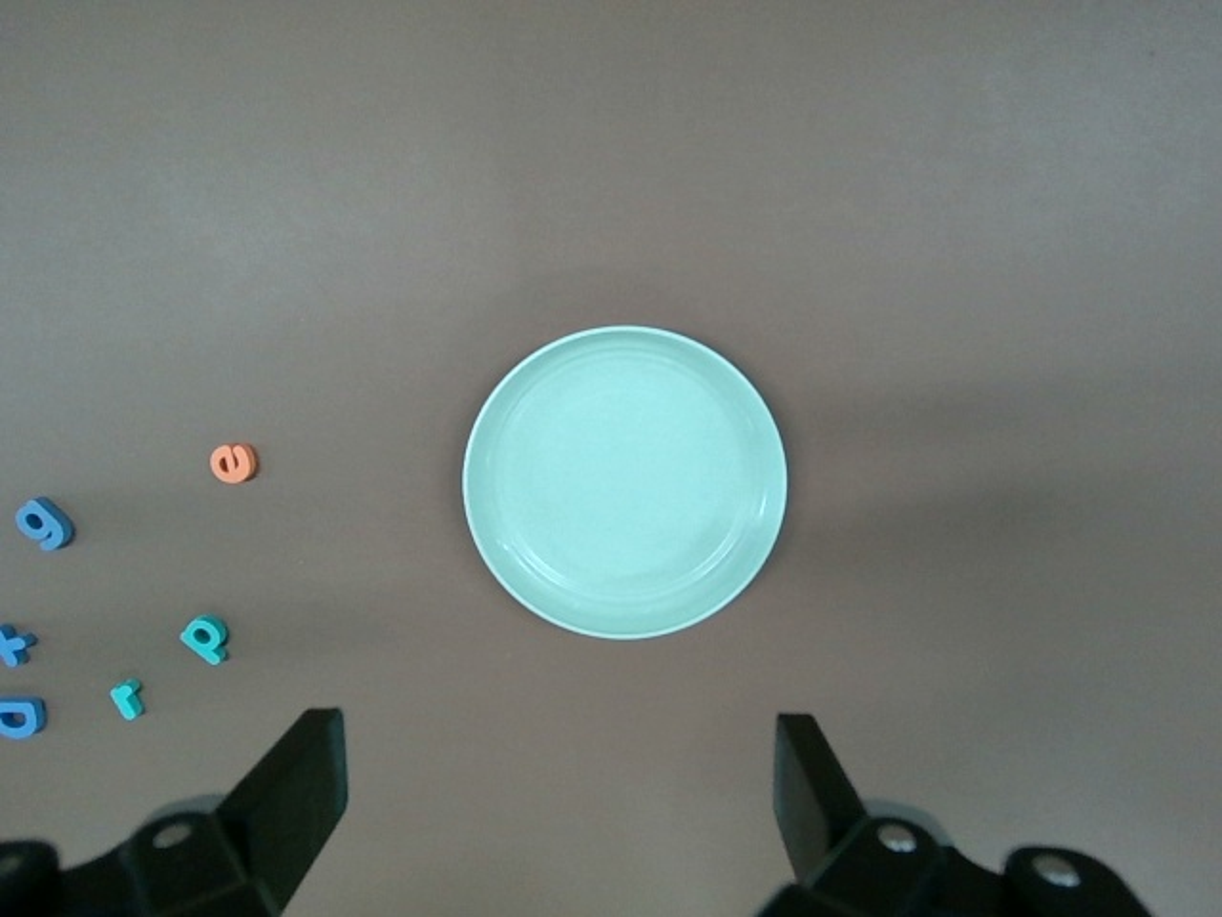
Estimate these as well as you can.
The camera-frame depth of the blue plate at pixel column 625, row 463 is 47.2 cm.
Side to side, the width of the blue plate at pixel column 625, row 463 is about 19.8 cm.
